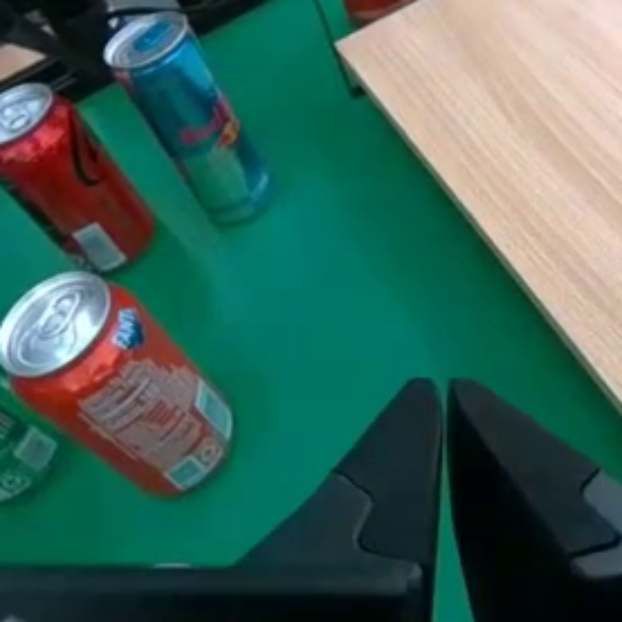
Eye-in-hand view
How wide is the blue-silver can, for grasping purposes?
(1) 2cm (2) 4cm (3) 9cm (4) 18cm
(2)
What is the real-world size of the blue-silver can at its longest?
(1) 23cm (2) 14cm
(2)
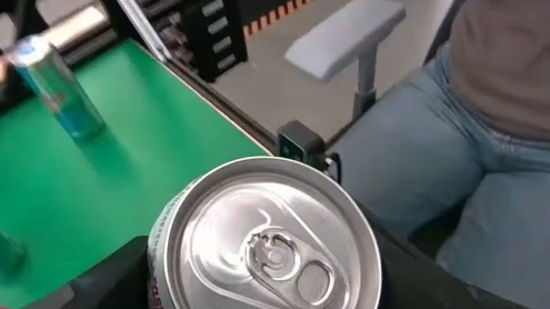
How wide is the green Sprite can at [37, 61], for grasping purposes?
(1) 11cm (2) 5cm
(2)
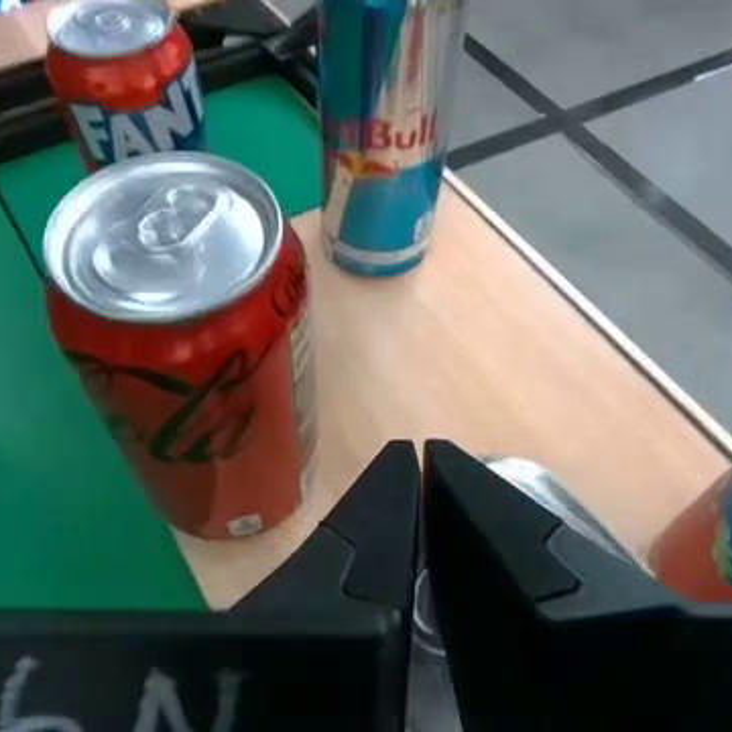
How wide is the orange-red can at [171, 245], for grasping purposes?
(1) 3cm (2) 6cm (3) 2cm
(2)
